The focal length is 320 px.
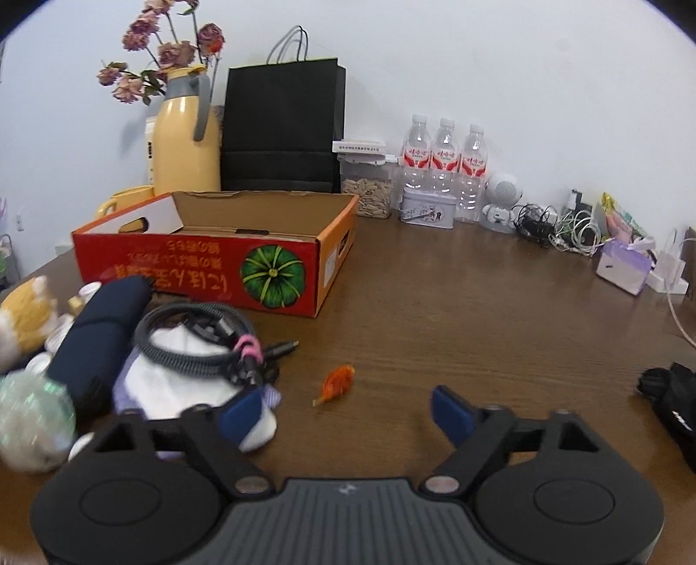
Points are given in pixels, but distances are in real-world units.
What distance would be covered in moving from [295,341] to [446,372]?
0.12 m

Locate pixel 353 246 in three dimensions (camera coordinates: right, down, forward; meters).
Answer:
(0.006, -0.096, 0.457)

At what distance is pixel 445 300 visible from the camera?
333 millimetres

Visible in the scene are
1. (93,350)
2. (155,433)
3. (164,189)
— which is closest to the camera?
(155,433)

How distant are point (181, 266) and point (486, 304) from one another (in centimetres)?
31.4

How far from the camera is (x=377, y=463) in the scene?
0.528ft

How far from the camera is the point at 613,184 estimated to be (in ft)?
1.88

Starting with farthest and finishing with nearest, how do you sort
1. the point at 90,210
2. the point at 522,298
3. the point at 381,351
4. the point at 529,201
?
the point at 90,210, the point at 529,201, the point at 522,298, the point at 381,351

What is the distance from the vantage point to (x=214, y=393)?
172 millimetres

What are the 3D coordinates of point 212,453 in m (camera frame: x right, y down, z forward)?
(-0.032, 0.032, 0.065)

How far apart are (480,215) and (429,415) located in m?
0.61

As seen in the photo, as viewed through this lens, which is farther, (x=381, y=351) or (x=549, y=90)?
(x=549, y=90)

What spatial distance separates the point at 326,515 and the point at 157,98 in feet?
3.31

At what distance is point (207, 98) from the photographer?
0.42 m

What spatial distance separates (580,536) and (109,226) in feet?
1.65

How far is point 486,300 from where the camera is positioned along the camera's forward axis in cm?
34.0

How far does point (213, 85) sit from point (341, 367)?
0.80m

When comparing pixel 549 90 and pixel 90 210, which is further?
pixel 90 210

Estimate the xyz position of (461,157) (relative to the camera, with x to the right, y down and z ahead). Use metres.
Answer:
(0.238, -0.331, 0.598)

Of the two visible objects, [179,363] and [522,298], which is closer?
[179,363]

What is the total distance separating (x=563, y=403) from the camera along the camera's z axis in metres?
0.20

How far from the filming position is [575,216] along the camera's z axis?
1.911ft

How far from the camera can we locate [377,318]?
291mm
